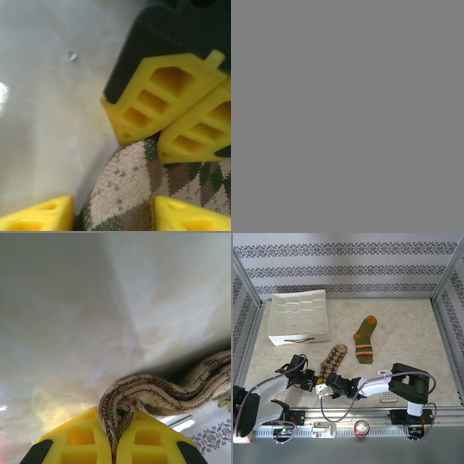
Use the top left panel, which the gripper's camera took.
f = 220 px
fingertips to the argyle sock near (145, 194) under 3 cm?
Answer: Yes
